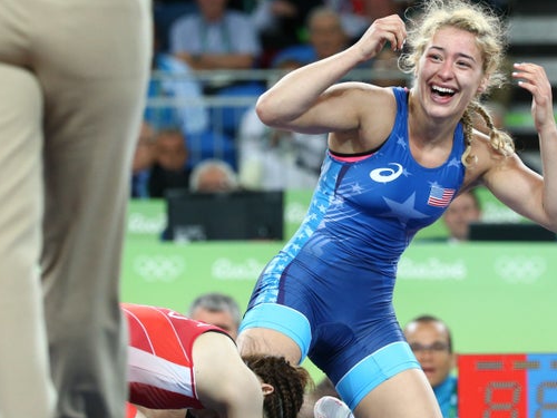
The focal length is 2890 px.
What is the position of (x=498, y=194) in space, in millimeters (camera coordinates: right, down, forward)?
(751, -49, 9869)

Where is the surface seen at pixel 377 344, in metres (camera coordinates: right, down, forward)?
(0.34, 0.46, 9.83)

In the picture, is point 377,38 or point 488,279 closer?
point 377,38

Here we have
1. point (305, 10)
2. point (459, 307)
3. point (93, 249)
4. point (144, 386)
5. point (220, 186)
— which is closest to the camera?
point (93, 249)

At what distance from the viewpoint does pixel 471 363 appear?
1170 centimetres

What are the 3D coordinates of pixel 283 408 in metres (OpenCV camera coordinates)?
(0.02, 0.61, 8.90)

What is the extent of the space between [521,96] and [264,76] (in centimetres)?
474

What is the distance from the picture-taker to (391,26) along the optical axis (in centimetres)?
874

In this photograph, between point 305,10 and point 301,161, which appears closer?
point 301,161

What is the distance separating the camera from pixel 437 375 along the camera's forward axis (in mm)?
13281

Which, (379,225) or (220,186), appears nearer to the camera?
(379,225)

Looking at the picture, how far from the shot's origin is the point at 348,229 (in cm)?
969

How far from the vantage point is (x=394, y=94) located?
9759 mm

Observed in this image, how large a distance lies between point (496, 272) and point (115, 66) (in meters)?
9.56

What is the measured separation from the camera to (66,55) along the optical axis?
5062mm

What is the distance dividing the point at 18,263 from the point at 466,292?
974cm

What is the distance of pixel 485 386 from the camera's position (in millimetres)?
11727

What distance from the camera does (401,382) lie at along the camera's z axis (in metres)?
9.74

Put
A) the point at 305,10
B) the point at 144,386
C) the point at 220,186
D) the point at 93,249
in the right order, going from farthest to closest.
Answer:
1. the point at 305,10
2. the point at 220,186
3. the point at 144,386
4. the point at 93,249

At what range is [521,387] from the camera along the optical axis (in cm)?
1177

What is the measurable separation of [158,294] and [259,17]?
7989 mm

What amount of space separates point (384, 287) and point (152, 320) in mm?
1355

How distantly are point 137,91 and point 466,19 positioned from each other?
4365 mm
